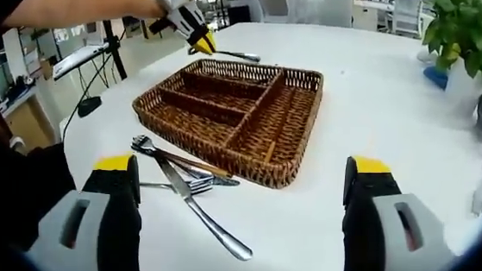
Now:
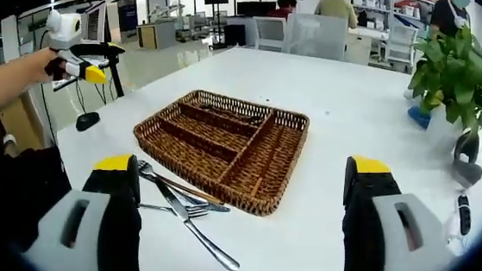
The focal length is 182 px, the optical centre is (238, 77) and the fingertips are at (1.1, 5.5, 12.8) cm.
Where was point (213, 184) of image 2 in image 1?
[217, 150]
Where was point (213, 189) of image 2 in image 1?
[218, 158]
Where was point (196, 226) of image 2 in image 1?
[199, 205]
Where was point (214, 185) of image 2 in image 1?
[218, 151]
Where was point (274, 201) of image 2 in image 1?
[292, 167]
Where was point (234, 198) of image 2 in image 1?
[244, 168]
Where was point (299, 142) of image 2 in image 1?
[314, 102]
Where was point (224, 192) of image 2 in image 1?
[231, 159]
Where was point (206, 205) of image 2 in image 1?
[211, 179]
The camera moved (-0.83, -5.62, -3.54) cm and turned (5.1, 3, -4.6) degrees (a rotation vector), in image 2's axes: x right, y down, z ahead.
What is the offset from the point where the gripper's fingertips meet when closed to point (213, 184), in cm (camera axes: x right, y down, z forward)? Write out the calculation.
In image 1: (217, 150)
Lens distortion: too large to triangulate
Estimated depth ~ 25.7 cm
Right of the camera ~ -4.1 cm
Down from the camera ~ 17.3 cm
Offset = (right, down, depth) - fingertips = (-4.1, 17.3, 25.7) - (1.1, 5.5, 12.8) = (-5.2, 11.8, 12.9) cm
Is that point where the fingertips would close? no
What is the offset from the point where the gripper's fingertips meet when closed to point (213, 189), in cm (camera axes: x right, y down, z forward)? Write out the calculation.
In image 1: (218, 158)
Lens distortion: too large to triangulate
Estimated depth ~ 26.4 cm
Right of the camera ~ -4.3 cm
Down from the camera ~ 18.9 cm
Offset = (right, down, depth) - fingertips = (-4.3, 18.9, 26.4) - (1.1, 5.5, 12.8) = (-5.4, 13.4, 13.6) cm
Is that point where the fingertips would close? no
